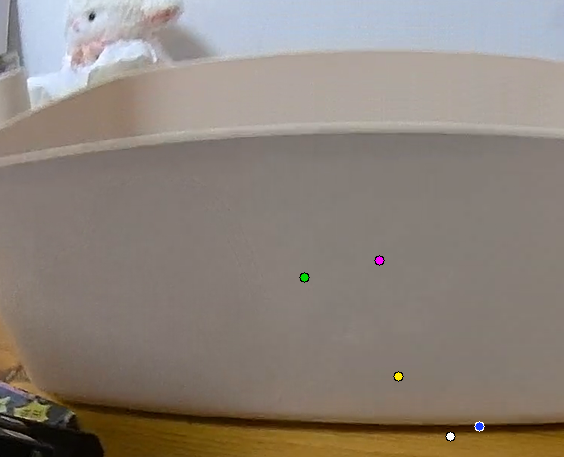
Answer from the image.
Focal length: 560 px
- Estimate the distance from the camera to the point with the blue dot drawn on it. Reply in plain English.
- Approximately 20.1 cm.
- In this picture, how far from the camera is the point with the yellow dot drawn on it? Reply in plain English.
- The depth is 18.4 cm.
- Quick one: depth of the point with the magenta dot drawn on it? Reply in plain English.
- That's 16.3 cm.
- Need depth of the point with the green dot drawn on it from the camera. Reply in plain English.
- Roughly 17.2 cm from the viewpoint.
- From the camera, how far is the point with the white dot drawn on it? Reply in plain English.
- That's 19.9 cm.
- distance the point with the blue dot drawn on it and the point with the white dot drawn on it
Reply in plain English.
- Straight line: 1.3 cm.
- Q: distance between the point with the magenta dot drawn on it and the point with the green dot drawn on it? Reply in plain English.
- 2.3 cm or so.
